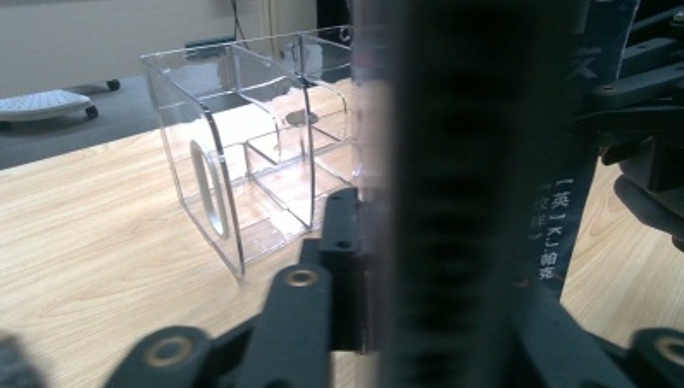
| camera range to the surface at 49,123 | 171.1 cm |
| camera range to the surface at 145,16 | 133.0 cm |
| camera range to the surface at 502,216 | 4.6 cm |
| camera range to the surface at 572,309 | 29.7 cm |
| camera range to the surface at 617,321 | 29.1 cm |
| camera range to the surface at 636,254 | 35.5 cm |
| point-to-point distance the surface at 502,216–the surface at 49,123 | 217.4 cm |
